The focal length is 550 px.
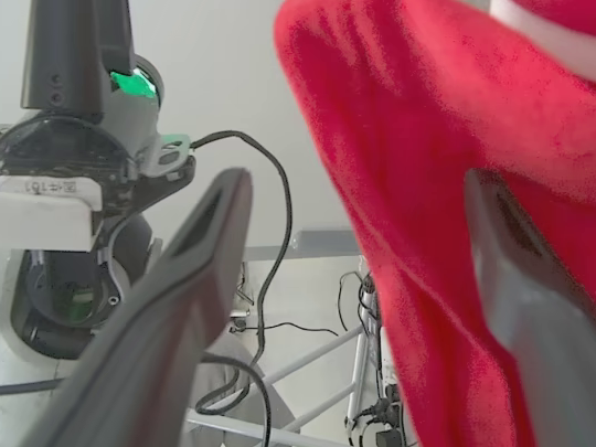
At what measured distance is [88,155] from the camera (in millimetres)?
192

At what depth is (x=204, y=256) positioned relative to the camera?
8.7cm

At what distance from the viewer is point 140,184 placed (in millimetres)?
205

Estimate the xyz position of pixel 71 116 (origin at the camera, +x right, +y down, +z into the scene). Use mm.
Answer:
(-78, -38, 190)

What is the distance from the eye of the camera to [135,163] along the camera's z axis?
0.203m

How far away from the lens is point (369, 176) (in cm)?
10.7

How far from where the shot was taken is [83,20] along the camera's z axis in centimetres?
17.9

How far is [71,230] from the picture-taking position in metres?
0.189

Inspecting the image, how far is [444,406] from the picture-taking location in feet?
0.392

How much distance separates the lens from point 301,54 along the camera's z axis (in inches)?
3.96

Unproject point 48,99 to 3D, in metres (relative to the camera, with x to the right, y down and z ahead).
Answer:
(-0.084, -0.042, 0.185)
